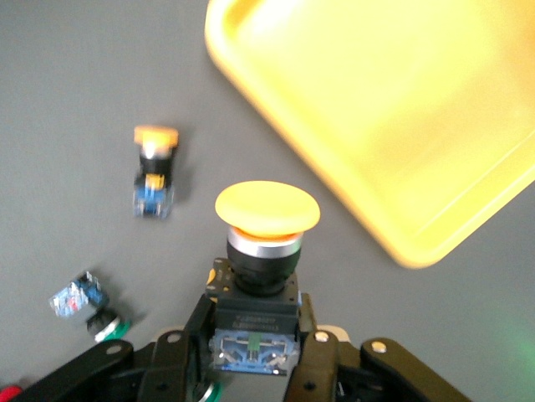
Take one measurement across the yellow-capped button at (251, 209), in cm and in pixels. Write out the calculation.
Actual size ~ 3.8 cm
Opposite edges: (216, 209), (318, 209)
Size in pixels = 318 - 216 = 102 px
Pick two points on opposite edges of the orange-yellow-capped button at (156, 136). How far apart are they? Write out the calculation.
Actual size ~ 3.9 cm
Opposite edges: (135, 136), (178, 136)
Size in pixels = 178 - 135 = 43 px
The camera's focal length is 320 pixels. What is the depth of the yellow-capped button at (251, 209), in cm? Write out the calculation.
Depth = focal length * actual size / size in pixels = 320 * 3.8 / 102 = 11.9 cm
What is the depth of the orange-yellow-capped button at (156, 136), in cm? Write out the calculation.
Depth = focal length * actual size / size in pixels = 320 * 3.9 / 43 = 29.0 cm
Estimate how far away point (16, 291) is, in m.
0.347
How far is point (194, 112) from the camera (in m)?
0.314
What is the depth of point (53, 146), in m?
0.311
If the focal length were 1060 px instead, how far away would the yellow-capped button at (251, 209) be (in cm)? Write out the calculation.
Depth = focal length * actual size / size in pixels = 1060 * 3.8 / 102 = 39.5 cm
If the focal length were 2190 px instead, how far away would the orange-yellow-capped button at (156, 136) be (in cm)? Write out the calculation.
Depth = focal length * actual size / size in pixels = 2190 * 3.9 / 43 = 198.6 cm
